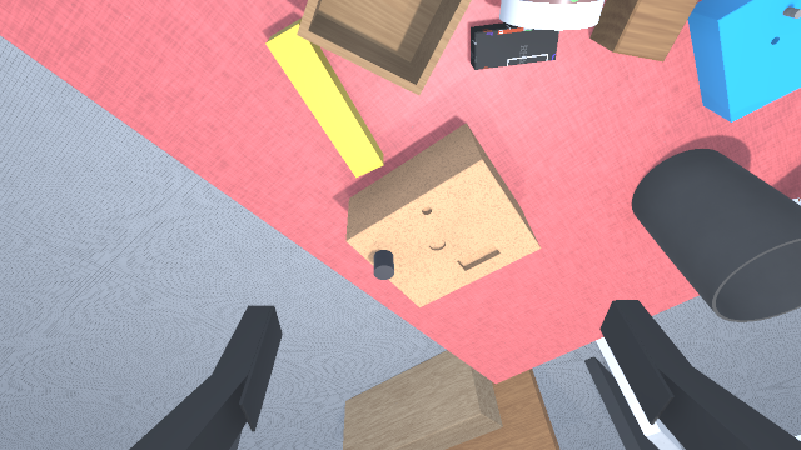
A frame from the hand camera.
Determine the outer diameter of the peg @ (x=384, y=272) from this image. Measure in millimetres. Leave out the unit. 19
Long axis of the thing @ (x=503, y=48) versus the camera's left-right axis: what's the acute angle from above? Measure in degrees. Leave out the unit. 6
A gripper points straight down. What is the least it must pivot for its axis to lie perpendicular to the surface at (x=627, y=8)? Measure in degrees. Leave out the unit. 89
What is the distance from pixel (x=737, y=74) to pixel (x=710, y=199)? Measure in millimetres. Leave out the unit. 102
